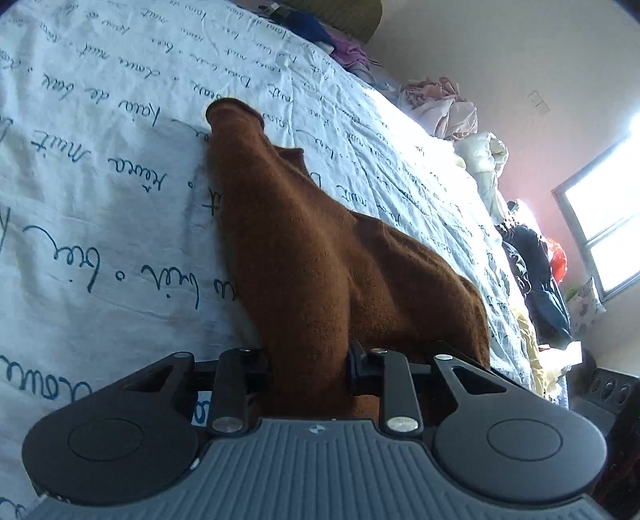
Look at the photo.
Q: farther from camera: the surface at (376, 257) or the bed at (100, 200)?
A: The surface at (376, 257) is farther.
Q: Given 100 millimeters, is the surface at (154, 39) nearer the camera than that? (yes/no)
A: no
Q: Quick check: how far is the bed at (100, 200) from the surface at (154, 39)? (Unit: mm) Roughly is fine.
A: About 236 millimeters, straight-line.
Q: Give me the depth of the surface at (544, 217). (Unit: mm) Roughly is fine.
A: 1711 millimeters.
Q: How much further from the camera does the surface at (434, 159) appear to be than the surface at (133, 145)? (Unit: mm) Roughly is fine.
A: By about 420 millimeters.
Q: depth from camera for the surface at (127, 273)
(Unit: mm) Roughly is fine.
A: Somewhere near 129 millimeters.
